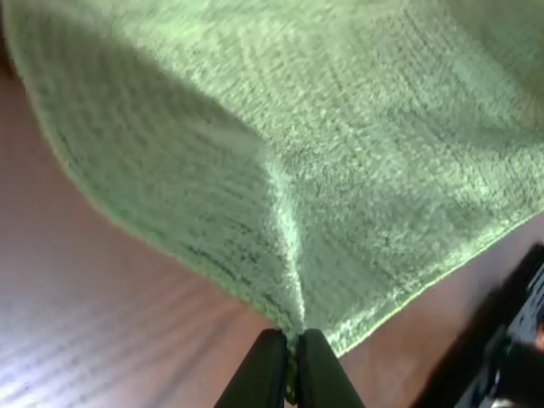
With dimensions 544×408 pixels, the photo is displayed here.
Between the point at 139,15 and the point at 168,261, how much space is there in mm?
107

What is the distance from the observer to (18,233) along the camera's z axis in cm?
16.1

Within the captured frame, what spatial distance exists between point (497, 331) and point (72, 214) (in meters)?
0.429

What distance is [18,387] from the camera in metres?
0.169

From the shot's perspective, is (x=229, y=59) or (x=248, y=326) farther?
(x=248, y=326)

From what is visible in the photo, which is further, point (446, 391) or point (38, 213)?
point (446, 391)

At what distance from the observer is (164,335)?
8.23 inches

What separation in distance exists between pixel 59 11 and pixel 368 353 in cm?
29.1

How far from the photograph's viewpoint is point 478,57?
0.825 ft

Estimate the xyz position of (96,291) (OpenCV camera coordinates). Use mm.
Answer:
(-72, 36, 184)

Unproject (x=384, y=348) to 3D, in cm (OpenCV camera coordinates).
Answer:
(8.9, 11.4, 34.5)

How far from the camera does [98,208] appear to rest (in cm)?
17.5

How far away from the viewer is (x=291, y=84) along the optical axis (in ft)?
0.738

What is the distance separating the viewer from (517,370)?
42.1 cm

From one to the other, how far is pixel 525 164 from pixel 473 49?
76 millimetres

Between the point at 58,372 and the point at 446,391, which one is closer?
the point at 58,372

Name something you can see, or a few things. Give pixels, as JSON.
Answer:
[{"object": "cloth", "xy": [298, 140]}]

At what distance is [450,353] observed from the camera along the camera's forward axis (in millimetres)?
431
